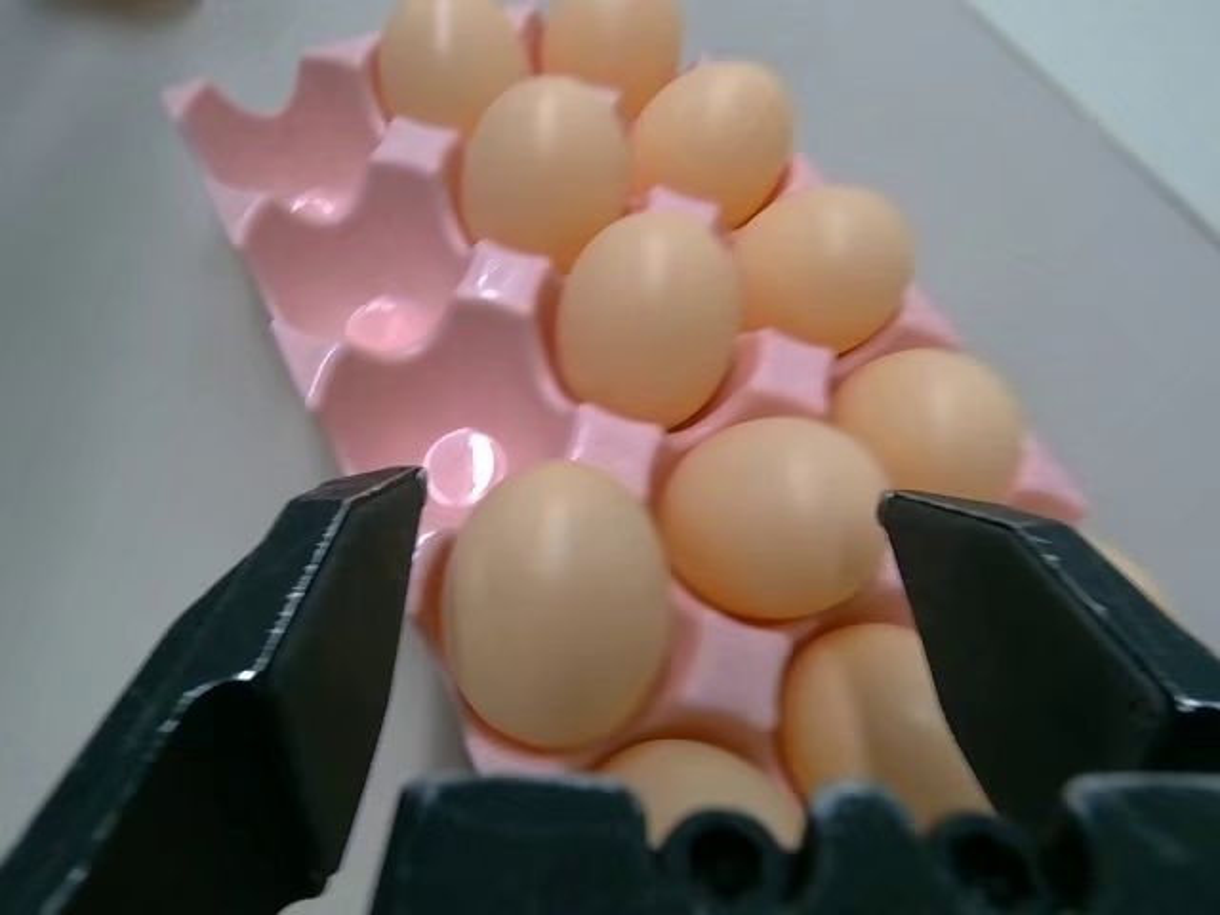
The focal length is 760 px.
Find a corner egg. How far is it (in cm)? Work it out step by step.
Pixel: (544, 170)
Edge pixels: (518, 248), (582, 84)
Span in the image = √((582 − 518)² + (248 − 84)²) = 176 px
True span ≈ 4.1 cm
Depth = focal length × true span ÷ span in the image = 760 × 4.1 ÷ 176 = 17.7 cm
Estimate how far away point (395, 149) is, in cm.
17.1
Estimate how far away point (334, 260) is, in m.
0.178
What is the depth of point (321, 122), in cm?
19.2
